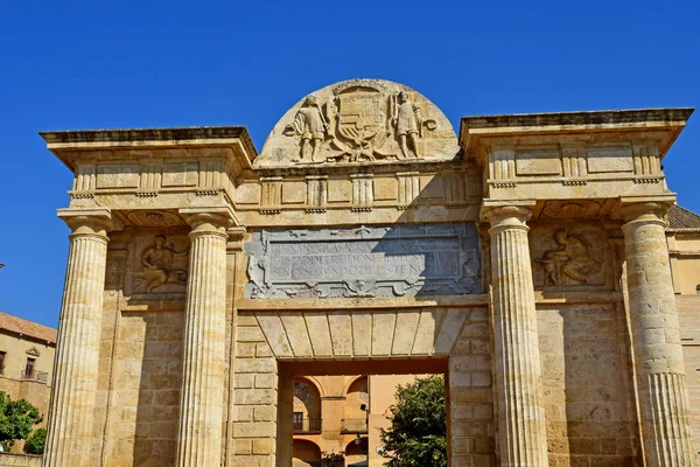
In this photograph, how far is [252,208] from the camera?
12.6 meters

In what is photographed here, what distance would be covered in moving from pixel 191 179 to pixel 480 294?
192 inches

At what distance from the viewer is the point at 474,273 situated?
1199cm

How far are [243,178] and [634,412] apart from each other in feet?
23.4

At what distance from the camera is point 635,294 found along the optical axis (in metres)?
11.2

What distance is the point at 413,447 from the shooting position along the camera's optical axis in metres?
25.3

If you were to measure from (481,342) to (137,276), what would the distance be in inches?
223

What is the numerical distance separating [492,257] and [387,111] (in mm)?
3192

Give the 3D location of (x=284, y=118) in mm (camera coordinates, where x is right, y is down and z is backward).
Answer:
(-1138, -1984, -13117)

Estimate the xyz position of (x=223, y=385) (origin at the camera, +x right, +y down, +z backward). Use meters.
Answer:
(-1.94, 2.33, -11.65)

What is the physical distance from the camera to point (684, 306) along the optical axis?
74.1 feet

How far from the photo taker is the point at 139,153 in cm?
1214

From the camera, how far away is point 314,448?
39250mm

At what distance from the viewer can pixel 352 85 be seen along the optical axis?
13.0 metres

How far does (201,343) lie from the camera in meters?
11.2

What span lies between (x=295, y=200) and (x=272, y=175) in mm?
593

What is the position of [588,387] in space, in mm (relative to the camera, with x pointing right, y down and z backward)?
(3603, 2317, -11477)

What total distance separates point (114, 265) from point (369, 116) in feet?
16.1
